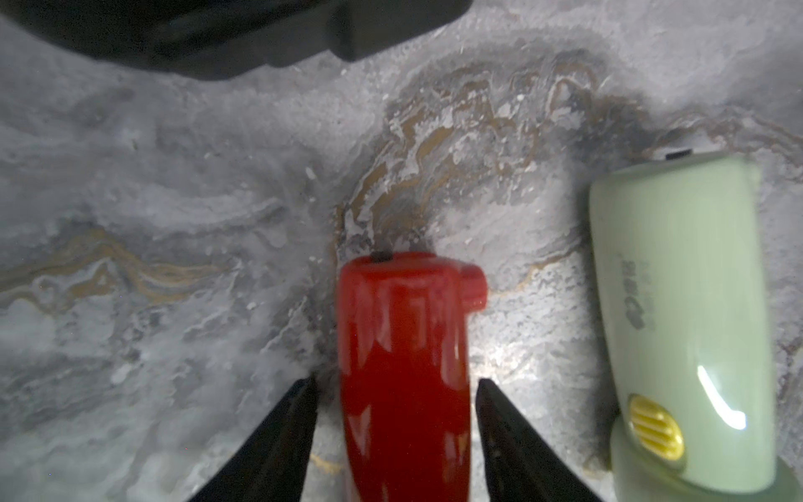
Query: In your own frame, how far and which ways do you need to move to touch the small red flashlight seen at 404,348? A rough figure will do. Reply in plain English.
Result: Approximately 0 centimeters to the right, 4 centimeters up and 1 centimeter back.
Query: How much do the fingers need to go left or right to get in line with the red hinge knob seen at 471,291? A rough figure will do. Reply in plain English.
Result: It comes to 2 centimeters to the right.
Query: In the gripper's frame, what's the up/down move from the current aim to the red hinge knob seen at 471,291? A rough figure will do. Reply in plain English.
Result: I'd say 4 centimeters up.
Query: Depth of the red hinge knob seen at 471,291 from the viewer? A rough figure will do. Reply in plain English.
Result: Roughly 7 centimeters.
